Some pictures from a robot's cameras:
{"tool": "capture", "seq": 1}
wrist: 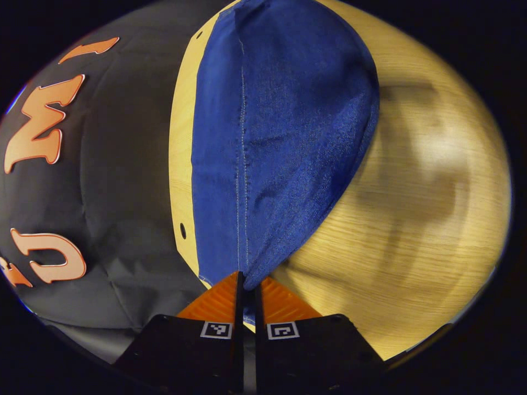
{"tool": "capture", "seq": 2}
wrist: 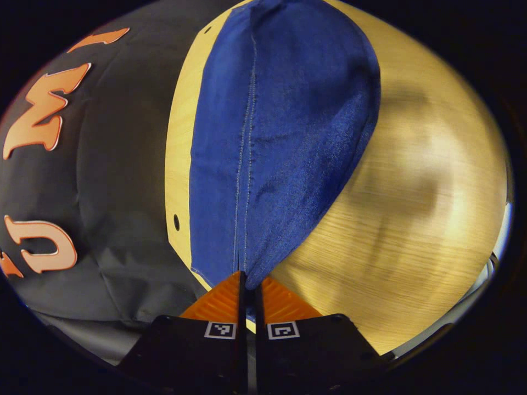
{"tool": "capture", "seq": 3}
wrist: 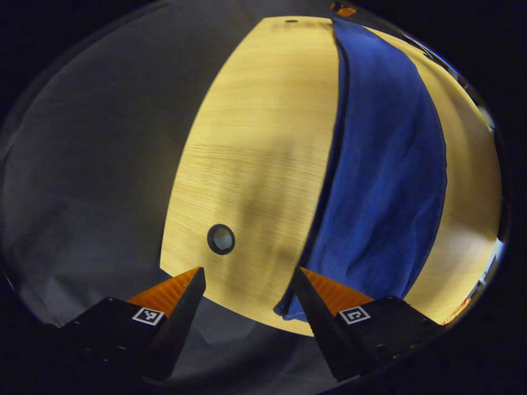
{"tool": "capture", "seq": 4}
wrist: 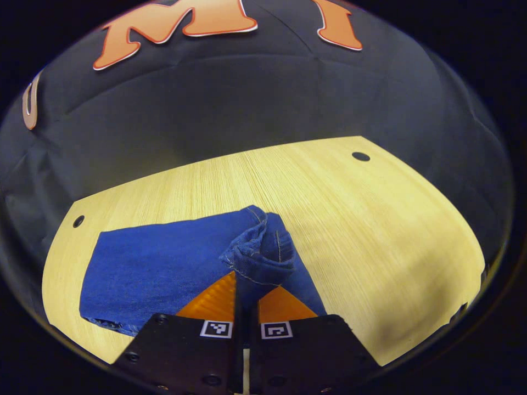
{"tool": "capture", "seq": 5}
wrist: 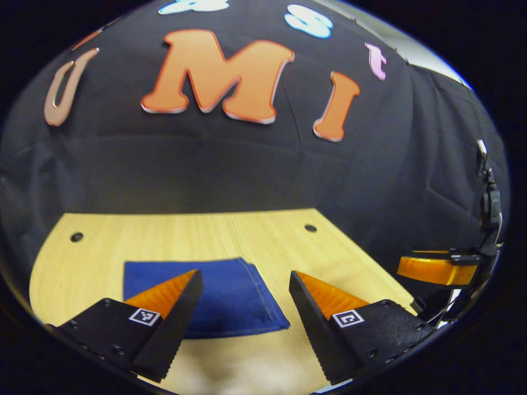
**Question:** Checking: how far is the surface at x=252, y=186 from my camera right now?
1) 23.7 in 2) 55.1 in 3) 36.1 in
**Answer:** 1

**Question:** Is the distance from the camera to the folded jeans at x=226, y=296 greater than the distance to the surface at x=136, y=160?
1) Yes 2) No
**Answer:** 2

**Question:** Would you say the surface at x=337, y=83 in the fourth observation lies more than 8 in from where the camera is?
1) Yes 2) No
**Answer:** 1

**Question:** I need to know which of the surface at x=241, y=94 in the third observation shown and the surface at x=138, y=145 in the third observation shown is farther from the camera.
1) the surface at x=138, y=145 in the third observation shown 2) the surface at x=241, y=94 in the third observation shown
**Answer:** 2

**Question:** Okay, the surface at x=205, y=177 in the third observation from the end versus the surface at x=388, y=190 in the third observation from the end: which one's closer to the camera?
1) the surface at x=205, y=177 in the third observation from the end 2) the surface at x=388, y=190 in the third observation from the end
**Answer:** 2

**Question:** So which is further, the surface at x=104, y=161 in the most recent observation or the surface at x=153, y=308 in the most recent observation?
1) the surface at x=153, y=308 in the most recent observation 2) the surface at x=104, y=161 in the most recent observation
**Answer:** 2

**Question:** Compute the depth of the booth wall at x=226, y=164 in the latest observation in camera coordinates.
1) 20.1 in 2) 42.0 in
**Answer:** 1

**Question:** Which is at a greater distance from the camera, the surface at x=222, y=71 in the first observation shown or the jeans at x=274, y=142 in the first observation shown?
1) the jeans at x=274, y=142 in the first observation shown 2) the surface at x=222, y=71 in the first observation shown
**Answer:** 2

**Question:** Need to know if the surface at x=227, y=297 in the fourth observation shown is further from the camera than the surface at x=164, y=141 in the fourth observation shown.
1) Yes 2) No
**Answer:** 2

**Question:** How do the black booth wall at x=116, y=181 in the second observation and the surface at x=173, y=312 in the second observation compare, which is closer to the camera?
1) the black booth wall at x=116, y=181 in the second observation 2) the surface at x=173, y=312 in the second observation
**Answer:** 1

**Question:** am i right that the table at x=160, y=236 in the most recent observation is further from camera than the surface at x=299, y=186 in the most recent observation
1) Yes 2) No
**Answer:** 2

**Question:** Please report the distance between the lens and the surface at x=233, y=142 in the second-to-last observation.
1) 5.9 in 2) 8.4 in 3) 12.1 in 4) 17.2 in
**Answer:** 4

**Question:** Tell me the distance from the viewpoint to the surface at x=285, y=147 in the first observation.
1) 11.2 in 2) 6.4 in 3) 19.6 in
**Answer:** 2

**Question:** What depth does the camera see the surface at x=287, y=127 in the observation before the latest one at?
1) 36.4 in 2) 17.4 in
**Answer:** 2

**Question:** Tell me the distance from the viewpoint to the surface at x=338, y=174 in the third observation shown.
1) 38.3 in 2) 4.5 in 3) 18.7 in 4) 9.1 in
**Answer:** 4

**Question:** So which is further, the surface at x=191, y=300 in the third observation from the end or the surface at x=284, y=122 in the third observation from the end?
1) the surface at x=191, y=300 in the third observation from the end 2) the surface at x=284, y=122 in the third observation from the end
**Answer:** 2

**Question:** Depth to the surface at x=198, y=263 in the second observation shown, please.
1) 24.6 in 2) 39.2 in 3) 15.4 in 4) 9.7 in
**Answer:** 3

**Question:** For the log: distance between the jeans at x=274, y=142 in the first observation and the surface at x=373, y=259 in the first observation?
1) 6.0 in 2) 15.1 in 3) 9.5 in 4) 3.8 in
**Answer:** 1

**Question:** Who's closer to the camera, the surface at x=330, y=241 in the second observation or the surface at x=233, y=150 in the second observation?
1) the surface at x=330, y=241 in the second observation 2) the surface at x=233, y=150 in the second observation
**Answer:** 1

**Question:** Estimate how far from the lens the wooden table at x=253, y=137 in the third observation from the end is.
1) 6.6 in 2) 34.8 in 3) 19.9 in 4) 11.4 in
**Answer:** 4

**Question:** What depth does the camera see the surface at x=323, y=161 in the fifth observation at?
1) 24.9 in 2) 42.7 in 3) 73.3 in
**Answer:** 1

